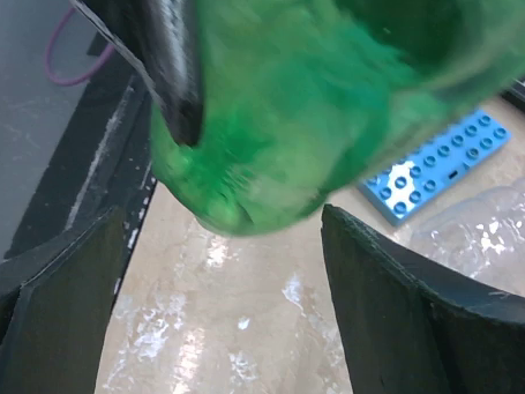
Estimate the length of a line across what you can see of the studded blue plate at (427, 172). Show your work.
Actual size: about 12.9 cm
Edge pixels: (376, 207), (494, 120)
Apparent size = sqrt((494 - 376)^2 + (207 - 120)^2) = 147 px
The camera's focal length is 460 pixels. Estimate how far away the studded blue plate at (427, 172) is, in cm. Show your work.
Distance from the camera = focal length * actual size / apparent size = 460 * 12.9 / 147 = 40.4 cm
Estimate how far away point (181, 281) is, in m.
0.376
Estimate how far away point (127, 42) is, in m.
0.113
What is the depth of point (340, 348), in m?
0.335
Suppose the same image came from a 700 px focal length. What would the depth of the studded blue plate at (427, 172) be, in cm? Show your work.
Distance from the camera = focal length * actual size / apparent size = 700 * 12.9 / 147 = 61.4 cm
